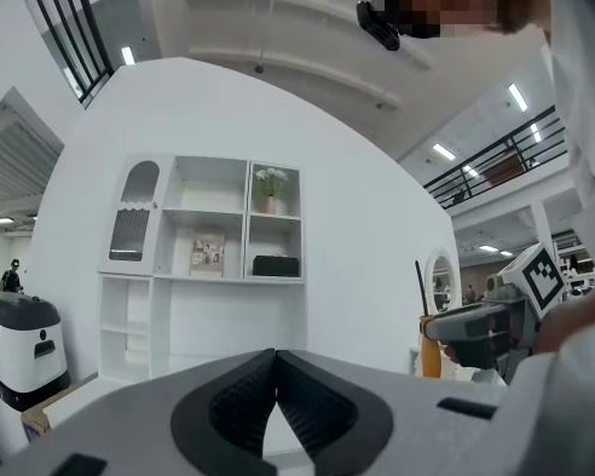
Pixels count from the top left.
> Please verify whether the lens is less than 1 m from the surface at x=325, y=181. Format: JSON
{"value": false}
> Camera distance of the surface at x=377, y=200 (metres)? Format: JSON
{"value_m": 1.51}
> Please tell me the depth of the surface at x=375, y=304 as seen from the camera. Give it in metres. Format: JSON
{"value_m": 1.21}
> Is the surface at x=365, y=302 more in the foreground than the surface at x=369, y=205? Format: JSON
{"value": true}
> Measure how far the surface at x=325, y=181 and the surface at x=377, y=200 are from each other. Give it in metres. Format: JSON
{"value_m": 0.49}
